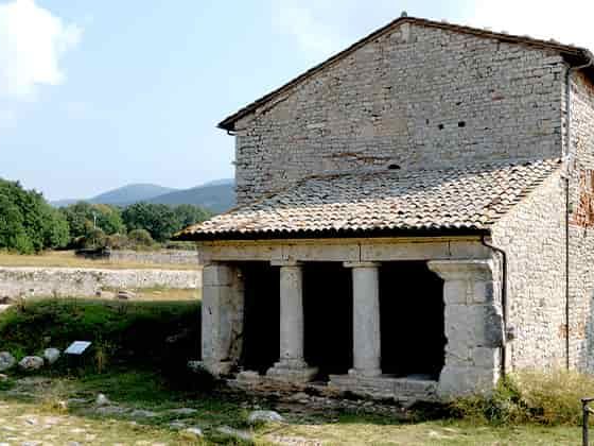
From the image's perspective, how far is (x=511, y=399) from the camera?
9.43m

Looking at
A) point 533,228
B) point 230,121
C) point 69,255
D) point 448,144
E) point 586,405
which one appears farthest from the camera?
point 69,255

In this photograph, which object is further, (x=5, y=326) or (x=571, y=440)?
(x=5, y=326)

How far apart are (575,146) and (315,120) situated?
576 cm

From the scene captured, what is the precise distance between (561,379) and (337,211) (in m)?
4.70

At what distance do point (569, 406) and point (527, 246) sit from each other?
9.80 feet

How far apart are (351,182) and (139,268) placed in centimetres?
1618

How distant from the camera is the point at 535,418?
906cm

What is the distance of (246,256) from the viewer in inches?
491

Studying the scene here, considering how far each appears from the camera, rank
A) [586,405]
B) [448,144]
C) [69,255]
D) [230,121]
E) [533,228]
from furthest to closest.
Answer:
[69,255] > [230,121] > [448,144] > [533,228] > [586,405]

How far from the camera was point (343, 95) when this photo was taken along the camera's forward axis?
1524 cm

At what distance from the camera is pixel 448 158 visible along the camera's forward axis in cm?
1394

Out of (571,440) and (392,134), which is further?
(392,134)

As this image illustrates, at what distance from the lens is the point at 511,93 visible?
1316 cm

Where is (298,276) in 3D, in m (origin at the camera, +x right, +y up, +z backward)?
(0.04, -0.95, -12.02)

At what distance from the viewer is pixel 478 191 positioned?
37.7 ft

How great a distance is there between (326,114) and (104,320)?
7055mm

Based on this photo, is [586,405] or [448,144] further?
[448,144]

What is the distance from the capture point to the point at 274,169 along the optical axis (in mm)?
16085

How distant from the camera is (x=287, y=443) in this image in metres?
8.56

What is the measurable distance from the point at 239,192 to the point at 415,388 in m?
7.60

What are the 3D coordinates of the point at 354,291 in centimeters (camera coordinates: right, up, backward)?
(97, -115, -1126)

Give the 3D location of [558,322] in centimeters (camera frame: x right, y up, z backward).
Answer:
(495, -188, -1238)
